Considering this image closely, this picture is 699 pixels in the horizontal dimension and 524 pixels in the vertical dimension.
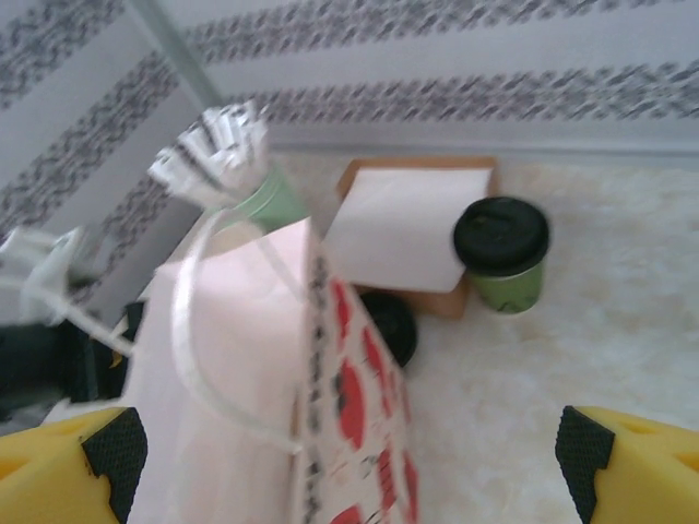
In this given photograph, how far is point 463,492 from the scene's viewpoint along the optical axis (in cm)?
38.1

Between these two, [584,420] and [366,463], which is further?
[366,463]

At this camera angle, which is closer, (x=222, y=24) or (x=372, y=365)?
(x=372, y=365)

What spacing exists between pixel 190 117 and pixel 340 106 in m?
0.31

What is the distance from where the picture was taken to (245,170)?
1.529 feet

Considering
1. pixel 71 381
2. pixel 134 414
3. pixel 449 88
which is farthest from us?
pixel 449 88

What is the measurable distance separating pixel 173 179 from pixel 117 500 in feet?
1.46

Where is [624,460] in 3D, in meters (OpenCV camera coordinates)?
(0.047, 0.033, 0.072)

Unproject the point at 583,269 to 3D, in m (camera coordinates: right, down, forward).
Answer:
(0.254, 0.003, 0.463)

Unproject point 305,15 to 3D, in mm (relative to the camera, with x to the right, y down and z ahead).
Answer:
(-63, -356, 604)

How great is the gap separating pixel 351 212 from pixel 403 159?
104mm

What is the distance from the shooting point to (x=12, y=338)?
0.842ft

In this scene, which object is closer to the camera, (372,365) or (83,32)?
(372,365)

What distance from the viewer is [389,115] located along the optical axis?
684 millimetres

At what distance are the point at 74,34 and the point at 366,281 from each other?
1.893ft

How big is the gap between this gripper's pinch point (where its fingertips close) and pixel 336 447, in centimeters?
14.8

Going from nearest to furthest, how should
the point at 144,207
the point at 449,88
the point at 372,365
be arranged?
1. the point at 372,365
2. the point at 449,88
3. the point at 144,207

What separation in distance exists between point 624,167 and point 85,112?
772 millimetres

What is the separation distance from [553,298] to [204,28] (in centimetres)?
67.8

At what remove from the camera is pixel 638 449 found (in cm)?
7.0

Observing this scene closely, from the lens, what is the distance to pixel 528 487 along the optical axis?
0.36 m

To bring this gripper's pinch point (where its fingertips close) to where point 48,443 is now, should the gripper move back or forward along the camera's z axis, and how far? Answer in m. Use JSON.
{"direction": "back", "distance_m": 0.020}

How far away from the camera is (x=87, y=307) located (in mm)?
718

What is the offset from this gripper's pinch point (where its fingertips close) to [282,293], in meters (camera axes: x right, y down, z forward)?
(-0.043, -0.019, 0.176)

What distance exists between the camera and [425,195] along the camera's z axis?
56.2 centimetres

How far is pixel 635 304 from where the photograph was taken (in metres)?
0.42

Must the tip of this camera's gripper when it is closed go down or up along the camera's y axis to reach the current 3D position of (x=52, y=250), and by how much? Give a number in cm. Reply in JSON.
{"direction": "up", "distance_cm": 4.7}
